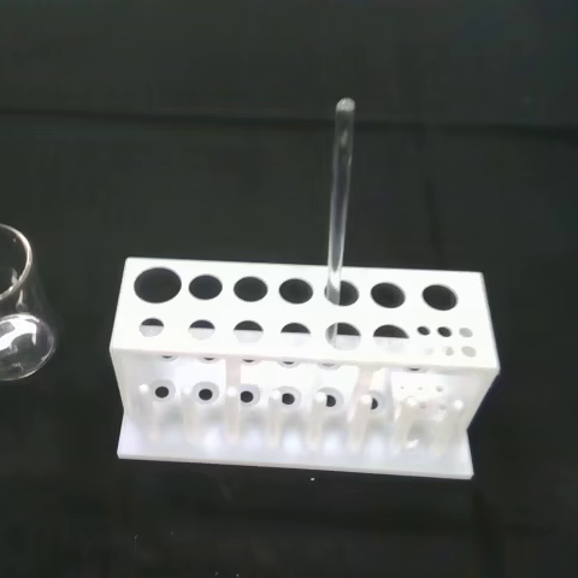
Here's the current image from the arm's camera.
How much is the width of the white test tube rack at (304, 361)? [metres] My estimate is 0.132 metres.
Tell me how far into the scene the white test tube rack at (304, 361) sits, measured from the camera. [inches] Roughly 17.1 inches from the viewpoint.
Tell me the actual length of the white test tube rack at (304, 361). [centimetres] Looks like 22.7 centimetres.
